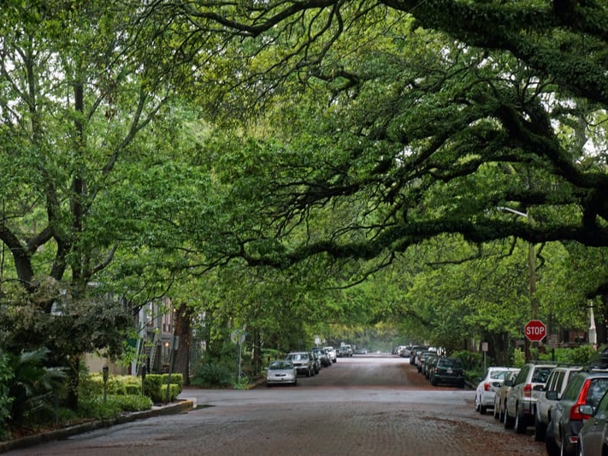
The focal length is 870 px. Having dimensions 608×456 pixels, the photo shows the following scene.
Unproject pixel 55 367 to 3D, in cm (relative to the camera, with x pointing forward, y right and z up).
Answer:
(2201, -626, -351)

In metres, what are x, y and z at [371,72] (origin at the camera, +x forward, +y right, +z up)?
(18.29, 1.42, 3.26)

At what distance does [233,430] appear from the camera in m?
21.2

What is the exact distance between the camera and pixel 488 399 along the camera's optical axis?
28.8 m

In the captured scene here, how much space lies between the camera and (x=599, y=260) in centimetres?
2569

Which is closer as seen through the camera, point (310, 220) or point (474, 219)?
point (474, 219)

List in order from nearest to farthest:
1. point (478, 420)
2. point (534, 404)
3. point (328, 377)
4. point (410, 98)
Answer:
1. point (410, 98)
2. point (534, 404)
3. point (478, 420)
4. point (328, 377)

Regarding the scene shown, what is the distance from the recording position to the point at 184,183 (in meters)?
23.2

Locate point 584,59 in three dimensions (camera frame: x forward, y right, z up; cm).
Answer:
(1451, 467, 281)

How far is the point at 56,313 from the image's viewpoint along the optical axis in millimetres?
25530

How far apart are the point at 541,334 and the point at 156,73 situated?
20196mm

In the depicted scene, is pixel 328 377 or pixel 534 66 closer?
pixel 534 66

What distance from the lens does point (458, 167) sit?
19956 mm

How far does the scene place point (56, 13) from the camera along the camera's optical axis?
1280 cm

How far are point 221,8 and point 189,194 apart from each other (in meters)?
7.13

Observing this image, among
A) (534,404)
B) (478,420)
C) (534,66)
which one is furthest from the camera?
(478,420)

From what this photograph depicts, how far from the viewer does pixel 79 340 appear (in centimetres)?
2219

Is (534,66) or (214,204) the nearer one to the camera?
(534,66)

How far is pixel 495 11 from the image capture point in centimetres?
1284

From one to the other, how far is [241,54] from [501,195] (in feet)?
22.3

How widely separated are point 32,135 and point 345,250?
8984 mm

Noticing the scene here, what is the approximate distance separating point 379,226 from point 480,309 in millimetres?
23319

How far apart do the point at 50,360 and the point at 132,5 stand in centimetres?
1189
